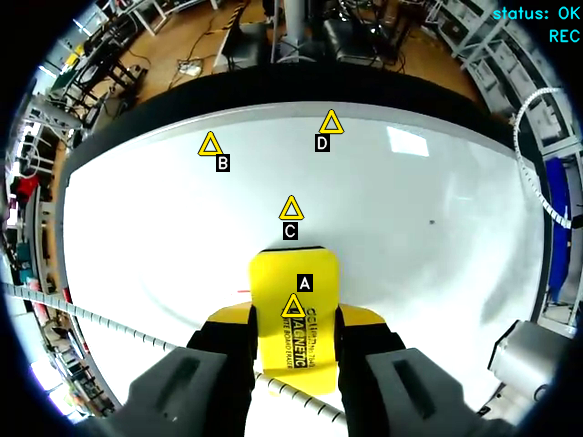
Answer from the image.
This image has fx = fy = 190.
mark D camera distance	13.0 cm
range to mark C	12.9 cm
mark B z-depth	13.3 cm
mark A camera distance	9.2 cm
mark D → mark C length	7.3 cm
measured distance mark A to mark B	13.1 cm
